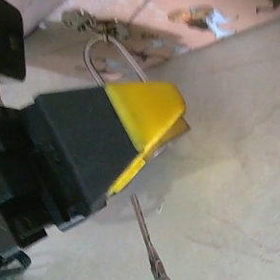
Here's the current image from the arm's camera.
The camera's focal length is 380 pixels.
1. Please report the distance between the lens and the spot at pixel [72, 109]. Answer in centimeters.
About 17.8 centimeters
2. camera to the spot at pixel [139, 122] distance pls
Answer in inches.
About 6.9 inches
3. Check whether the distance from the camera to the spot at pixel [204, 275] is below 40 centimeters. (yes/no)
Yes
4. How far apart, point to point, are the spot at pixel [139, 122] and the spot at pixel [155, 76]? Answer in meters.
About 0.103 meters
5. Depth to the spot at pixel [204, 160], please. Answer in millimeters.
About 218 millimeters
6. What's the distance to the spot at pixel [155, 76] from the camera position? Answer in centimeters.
About 27.0 centimeters
